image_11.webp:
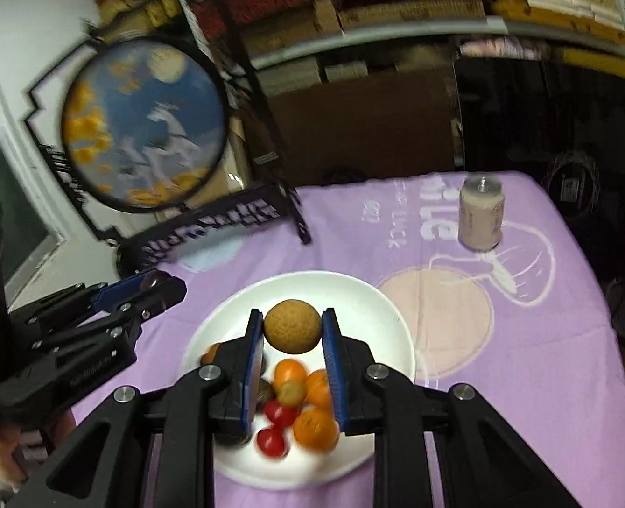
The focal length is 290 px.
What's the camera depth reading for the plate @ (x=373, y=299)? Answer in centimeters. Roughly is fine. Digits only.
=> 31
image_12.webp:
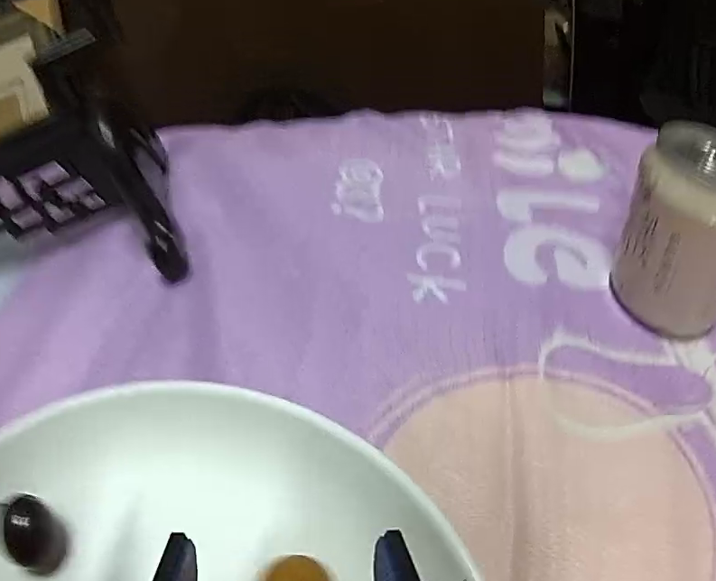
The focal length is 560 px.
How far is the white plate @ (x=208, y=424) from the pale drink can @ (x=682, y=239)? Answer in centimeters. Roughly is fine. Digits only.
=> 22
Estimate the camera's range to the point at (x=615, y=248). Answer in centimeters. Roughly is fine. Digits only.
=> 30
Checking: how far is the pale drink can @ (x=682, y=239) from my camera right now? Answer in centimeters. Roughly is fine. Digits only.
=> 22
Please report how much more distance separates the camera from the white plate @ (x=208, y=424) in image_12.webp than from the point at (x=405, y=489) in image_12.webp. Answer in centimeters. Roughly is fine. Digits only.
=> 3
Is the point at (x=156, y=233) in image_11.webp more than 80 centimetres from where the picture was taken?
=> no
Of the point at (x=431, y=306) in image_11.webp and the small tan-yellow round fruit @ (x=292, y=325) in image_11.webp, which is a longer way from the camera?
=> point at (x=431, y=306) in image_11.webp
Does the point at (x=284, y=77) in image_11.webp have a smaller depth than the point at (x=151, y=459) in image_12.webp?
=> no
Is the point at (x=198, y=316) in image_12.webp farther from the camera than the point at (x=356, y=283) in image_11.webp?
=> no
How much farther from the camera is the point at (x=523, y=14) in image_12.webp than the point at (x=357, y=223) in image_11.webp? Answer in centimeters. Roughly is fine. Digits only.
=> 33
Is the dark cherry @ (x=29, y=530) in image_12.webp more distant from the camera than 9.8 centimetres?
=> yes
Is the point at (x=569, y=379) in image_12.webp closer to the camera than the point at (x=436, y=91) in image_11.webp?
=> yes
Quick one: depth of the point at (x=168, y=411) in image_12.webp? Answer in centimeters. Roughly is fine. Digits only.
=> 21
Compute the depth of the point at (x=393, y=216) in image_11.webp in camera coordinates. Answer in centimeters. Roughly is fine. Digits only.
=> 46
